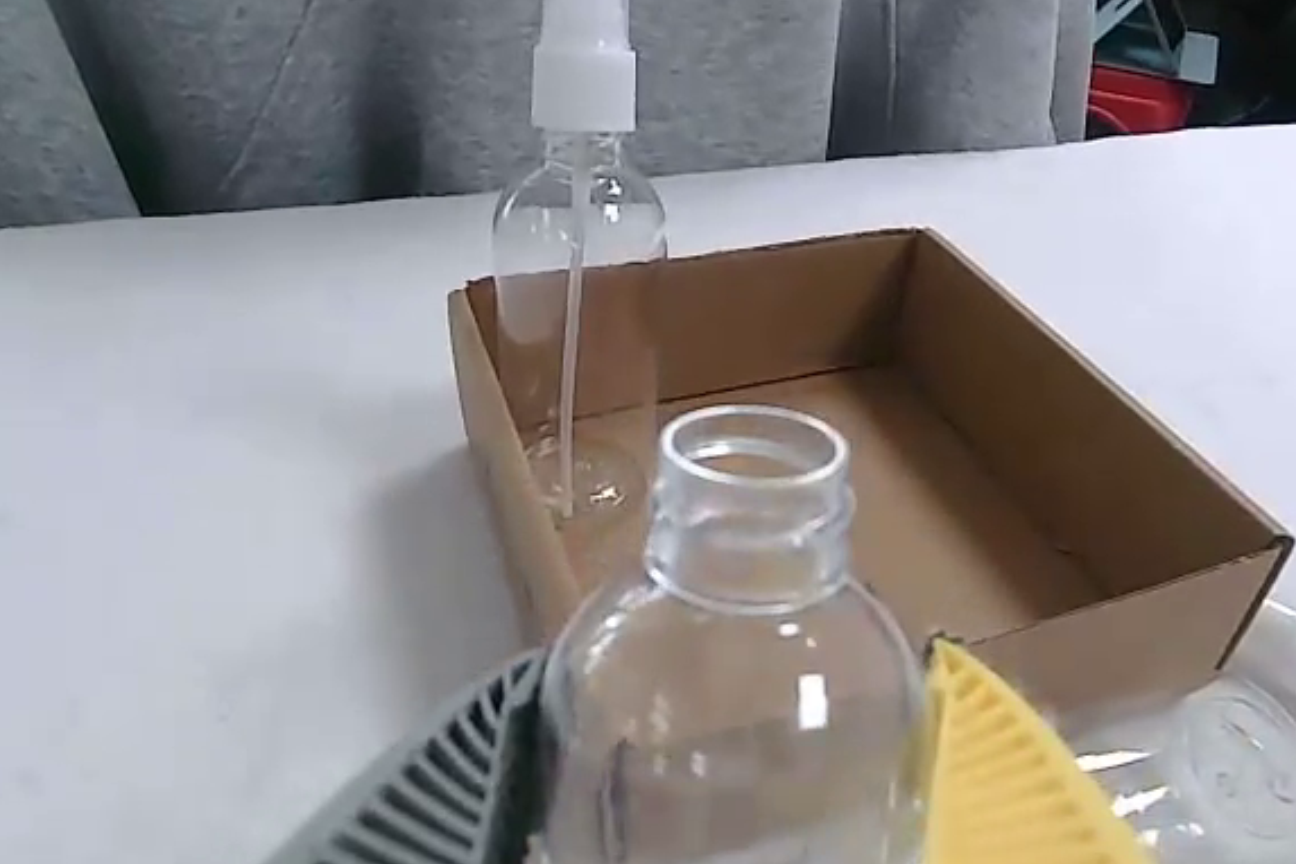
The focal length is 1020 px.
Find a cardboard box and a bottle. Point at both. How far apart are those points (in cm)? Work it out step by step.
Cardboard box: pixel (1039, 525), depth ≈ 30.5 cm
Bottle: pixel (582, 213), depth ≈ 24.0 cm
Difference across the image ≈ 15.1 cm
Depth difference = 30.5 − 24.0 = 6.5 cm
Straight-line distance = √(difference across the image² + depth difference²) = √(15.1² + 6.5²) = 16.4 cm
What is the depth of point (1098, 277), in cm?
43.6
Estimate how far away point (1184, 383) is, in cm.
37.6
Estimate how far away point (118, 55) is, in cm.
44.0
